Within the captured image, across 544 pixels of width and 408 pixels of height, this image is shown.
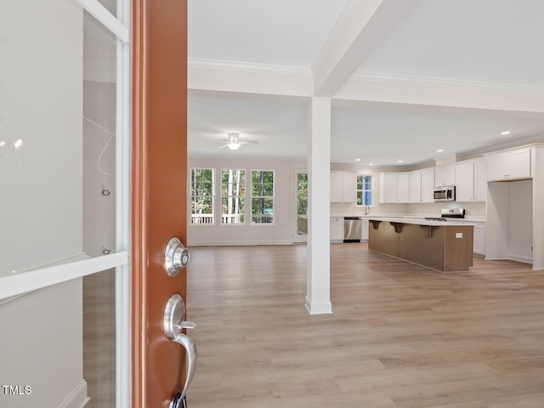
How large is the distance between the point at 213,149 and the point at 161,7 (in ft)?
21.2

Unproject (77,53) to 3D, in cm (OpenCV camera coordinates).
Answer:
(-30, -23, 41)

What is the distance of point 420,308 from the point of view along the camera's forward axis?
3127 mm

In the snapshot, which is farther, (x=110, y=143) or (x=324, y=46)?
(x=324, y=46)

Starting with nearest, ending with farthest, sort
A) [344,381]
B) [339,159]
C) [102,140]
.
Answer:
[102,140] < [344,381] < [339,159]

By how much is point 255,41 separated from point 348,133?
3.26 meters

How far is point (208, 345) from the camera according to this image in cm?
230

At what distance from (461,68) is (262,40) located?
2127mm

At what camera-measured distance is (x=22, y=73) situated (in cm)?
33

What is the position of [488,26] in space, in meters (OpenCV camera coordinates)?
(1.75, -1.43, 2.19)

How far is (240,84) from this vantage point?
2826 mm

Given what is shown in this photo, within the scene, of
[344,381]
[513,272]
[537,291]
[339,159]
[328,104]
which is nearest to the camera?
[344,381]

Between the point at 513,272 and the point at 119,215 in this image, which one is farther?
the point at 513,272

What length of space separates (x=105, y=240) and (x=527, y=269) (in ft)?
22.6

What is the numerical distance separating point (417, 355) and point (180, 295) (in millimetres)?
2277

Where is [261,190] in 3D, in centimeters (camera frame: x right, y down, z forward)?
(-33, -41, 839)

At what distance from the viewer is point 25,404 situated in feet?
1.12

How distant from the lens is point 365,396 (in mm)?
1697

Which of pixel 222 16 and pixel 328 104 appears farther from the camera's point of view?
pixel 328 104

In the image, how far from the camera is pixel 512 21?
6.97 feet

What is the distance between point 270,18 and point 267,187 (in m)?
6.40

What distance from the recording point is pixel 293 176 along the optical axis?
27.9 ft

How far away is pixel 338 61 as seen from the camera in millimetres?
2188
